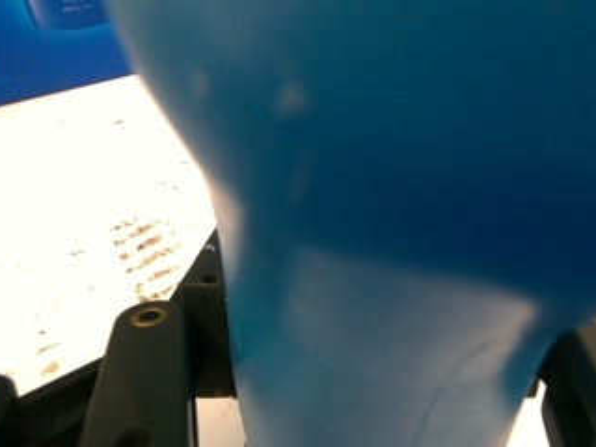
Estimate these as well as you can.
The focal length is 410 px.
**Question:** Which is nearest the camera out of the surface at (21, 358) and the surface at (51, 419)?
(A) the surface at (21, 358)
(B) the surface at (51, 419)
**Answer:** (B)

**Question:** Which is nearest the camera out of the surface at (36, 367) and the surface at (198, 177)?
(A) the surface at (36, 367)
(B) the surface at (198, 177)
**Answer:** (A)

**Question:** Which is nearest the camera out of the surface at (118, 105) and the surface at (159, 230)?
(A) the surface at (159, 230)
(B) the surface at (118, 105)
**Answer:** (A)

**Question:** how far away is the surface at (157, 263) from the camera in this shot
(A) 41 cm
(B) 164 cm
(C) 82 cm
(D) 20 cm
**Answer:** (D)

